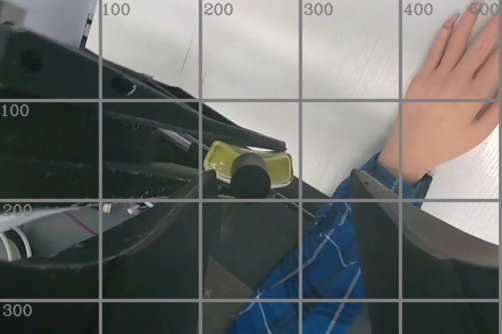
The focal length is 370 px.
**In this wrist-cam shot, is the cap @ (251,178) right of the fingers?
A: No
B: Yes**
A: No

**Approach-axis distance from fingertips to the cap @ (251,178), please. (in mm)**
7 mm.

